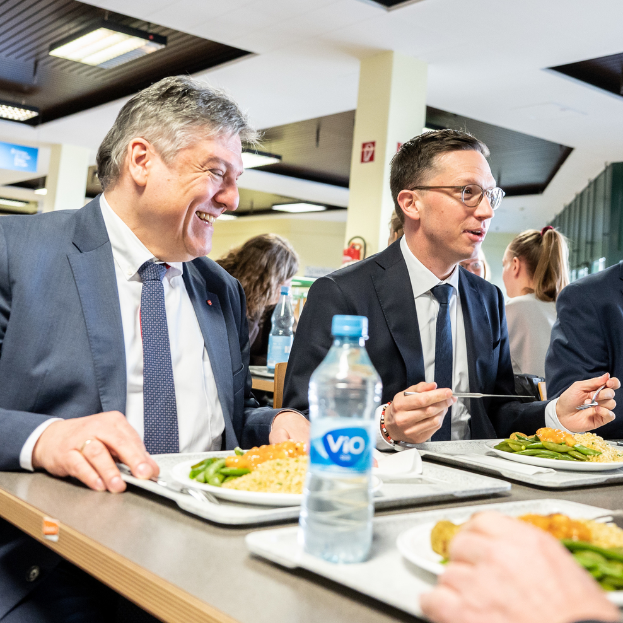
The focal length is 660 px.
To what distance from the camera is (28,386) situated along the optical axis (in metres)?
1.25

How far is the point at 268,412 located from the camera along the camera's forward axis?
1.58m

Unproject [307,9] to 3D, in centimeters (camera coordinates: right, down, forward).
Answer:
(-3, -214, 471)

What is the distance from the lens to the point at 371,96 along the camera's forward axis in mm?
5559

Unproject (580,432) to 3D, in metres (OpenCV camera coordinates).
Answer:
(0.65, 0.29, 1.61)

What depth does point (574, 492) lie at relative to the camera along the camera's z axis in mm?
1169

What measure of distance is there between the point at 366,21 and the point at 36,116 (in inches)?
223

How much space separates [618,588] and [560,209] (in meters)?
12.2

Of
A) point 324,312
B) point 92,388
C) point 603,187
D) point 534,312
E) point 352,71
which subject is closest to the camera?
point 92,388

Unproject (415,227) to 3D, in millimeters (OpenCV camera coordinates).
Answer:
(317, -255, 2031)

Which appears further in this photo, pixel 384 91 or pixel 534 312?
pixel 384 91

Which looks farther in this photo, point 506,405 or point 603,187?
point 603,187

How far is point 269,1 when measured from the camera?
462 centimetres

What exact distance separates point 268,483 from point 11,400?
2.04ft

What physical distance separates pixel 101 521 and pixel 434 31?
4.83 metres

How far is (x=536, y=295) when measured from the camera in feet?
13.6

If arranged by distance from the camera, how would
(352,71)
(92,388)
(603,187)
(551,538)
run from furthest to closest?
(603,187), (352,71), (92,388), (551,538)

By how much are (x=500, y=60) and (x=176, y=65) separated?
3.23m

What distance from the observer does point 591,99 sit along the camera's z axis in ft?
20.6

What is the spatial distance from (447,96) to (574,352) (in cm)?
477

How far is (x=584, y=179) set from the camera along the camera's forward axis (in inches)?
371

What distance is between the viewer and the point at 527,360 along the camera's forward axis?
4062mm

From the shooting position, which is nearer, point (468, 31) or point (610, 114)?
point (468, 31)
